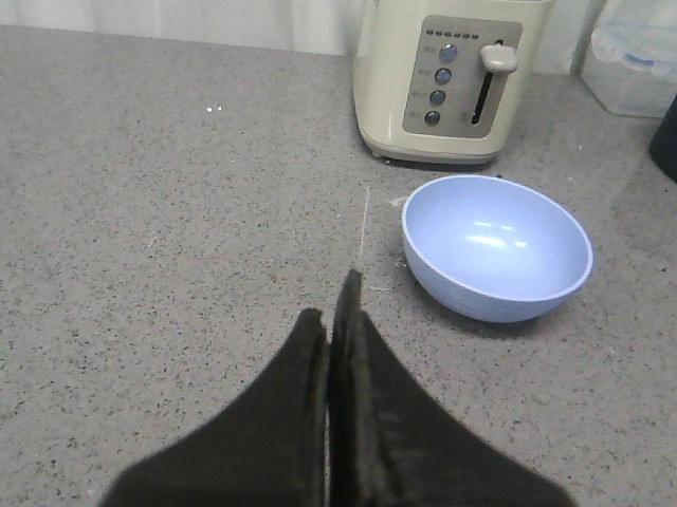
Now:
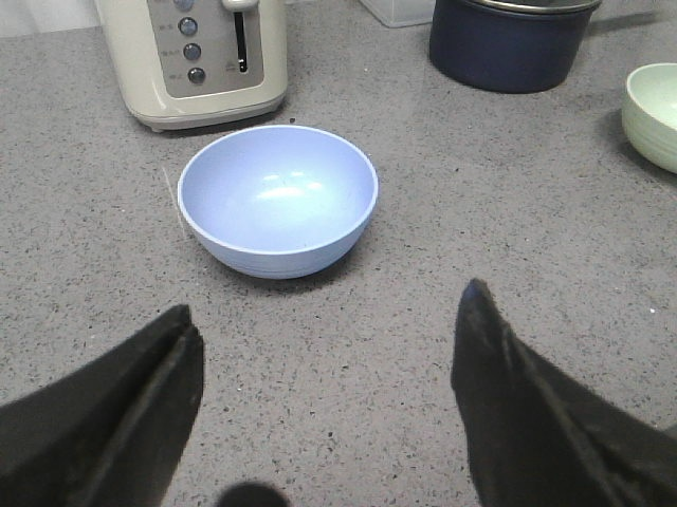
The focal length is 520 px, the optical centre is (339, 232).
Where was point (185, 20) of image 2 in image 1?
[442, 70]
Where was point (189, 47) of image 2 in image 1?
[436, 93]
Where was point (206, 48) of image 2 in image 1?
[450, 97]
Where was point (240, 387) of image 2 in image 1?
hidden
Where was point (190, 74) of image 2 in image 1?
[428, 116]
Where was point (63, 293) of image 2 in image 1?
[282, 268]
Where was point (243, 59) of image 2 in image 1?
[477, 113]
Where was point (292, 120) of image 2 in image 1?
[499, 177]
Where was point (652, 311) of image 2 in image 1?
out of view
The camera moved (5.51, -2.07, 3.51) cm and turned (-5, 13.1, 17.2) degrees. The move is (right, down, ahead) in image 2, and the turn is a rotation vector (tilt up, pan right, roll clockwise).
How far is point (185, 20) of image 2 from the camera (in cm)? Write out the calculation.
In image 1: (442, 70)
Lens distortion: small
With the camera's turn undone = (442, 70) rotated by (5, -13.1, -17.2) degrees = (264, 15)
Disparity in x = 264 − 185 = 79 px
Pixels from centre = 264 − 339 = -75 px
Depth = (focal length × move right − pixels from centre × move ahead) ÷ disparity = (520 × 5.51 − (-75) × 3.51) ÷ 79 = (2865.2 − (-263.25)) ÷ 79 = 3128.45 ÷ 79 = 39.6 cm
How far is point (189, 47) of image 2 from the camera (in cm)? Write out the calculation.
In image 1: (436, 93)
Lens distortion: small
With the camera's turn undone = (436, 93) rotated by (5, -13.1, -17.2) degrees = (266, 39)
Disparity in x = 266 − 189 = 77 px
Pixels from centre = 266 − 339 = -73 px
Depth = (focal length × move right − pixels from centre × move ahead) ÷ disparity = (520 × 5.51 − (-73) × 3.51) ÷ 77 = (2865.2 − (-256.23)) ÷ 77 = 3121.43 ÷ 77 = 40.5 cm
